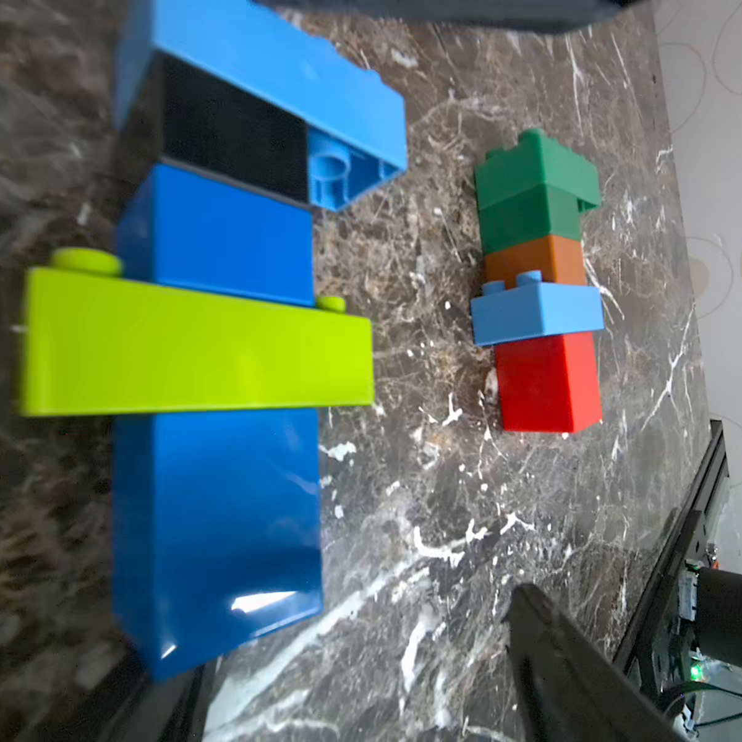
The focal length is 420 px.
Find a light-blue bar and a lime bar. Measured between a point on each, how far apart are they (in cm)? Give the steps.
Light-blue bar: at (266, 70), depth ≈ 8.3 cm
Lime bar: at (195, 347), depth ≈ 7.0 cm
Offset across the image ≈ 5.3 cm
Depth offset = 8.3 - 7.0 = 1.3 cm
Straight-line distance = √(offset across the image² + depth offset²) = √(5.3² + 1.3²) = 5.5 cm
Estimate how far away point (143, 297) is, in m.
0.065
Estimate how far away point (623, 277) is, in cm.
32.9
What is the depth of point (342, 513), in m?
0.129
